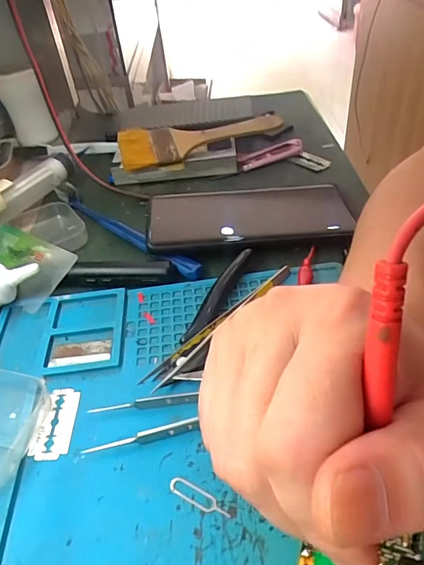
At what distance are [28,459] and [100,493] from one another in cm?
4.6

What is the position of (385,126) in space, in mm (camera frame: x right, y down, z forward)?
(414, -372, 1025)

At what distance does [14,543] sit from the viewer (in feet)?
0.65

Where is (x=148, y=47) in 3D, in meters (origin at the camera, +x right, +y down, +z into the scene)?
(-0.320, -1.179, 2.157)

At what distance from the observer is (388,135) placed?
1052mm

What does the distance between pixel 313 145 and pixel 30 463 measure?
377 millimetres

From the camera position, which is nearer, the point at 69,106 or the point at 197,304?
the point at 197,304

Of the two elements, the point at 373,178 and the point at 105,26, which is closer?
the point at 105,26

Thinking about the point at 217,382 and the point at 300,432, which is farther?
the point at 217,382

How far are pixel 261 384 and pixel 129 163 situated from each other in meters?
0.33

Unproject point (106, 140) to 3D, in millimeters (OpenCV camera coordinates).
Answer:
(-118, -158, 481)

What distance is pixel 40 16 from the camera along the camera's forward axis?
18.75 inches

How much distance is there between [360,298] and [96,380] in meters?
0.19

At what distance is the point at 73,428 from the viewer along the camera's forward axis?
240 mm

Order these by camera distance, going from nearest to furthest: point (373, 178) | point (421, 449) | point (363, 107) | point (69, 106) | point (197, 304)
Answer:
point (421, 449)
point (197, 304)
point (69, 106)
point (363, 107)
point (373, 178)

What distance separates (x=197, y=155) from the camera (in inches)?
16.56

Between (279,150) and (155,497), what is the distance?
0.34 meters

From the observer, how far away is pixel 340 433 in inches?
4.00

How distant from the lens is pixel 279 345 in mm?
127

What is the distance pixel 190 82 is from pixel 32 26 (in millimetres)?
1797

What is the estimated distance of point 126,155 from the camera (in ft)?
1.34

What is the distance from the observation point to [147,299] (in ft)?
1.01

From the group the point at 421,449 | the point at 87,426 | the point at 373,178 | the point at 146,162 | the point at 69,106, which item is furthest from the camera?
the point at 373,178
